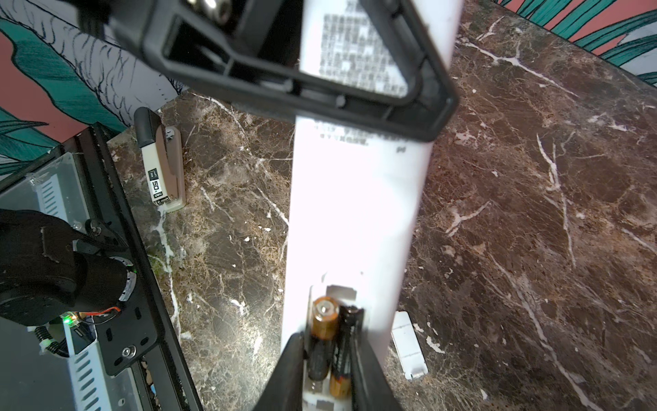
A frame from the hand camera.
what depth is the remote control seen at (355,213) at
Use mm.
Approx. 84mm
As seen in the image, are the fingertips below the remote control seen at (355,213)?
Yes
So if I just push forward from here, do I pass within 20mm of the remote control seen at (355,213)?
No
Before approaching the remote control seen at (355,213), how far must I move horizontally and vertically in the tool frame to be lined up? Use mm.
12mm right and 49mm up
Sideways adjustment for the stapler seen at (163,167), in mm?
234mm left
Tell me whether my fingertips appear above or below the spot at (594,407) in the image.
Above
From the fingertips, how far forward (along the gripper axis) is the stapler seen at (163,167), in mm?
Approx. 271mm
